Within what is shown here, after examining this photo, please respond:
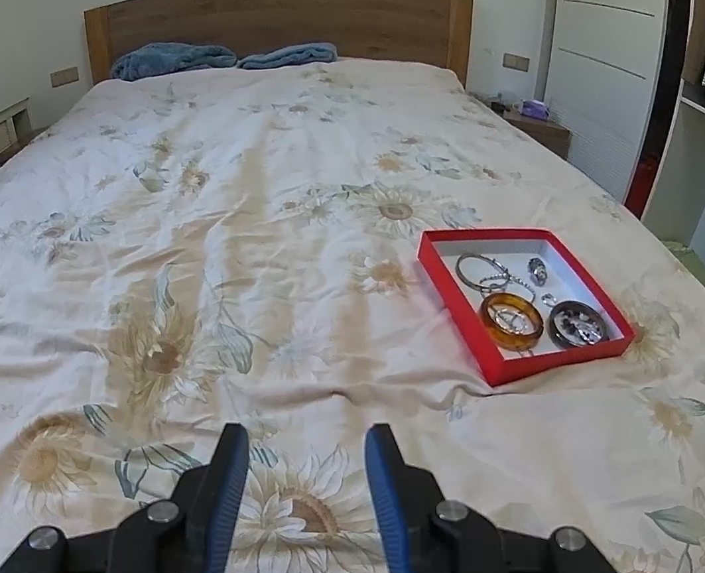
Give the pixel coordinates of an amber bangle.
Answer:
(511, 316)

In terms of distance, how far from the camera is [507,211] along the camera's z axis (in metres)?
0.627

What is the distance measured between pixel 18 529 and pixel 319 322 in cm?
32.7

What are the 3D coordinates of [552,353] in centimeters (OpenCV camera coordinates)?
(19.2, 5.9, 35.0)

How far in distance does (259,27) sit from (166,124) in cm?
97.2

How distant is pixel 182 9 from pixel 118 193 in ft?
4.873

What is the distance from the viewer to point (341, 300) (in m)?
0.436

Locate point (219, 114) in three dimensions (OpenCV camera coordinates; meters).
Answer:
(-0.357, -0.492, 1.030)

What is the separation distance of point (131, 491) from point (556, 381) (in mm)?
382

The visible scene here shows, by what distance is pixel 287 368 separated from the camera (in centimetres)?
35.9

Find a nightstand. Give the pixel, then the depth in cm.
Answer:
[538, 127], 175.4 cm

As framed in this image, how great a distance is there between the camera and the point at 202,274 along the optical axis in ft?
1.508

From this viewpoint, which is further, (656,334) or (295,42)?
(295,42)

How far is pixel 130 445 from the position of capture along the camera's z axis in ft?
0.860

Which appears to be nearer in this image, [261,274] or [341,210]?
[261,274]

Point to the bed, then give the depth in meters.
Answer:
[180,252], 0.462 meters

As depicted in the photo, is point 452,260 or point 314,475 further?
point 452,260

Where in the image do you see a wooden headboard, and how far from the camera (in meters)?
[279, 24], 1.590 meters

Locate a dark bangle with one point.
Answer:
(582,323)

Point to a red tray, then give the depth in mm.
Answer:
(451,286), 421 mm

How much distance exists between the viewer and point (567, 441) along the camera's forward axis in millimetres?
300

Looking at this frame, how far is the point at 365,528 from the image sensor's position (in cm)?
22.9

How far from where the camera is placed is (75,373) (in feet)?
0.975
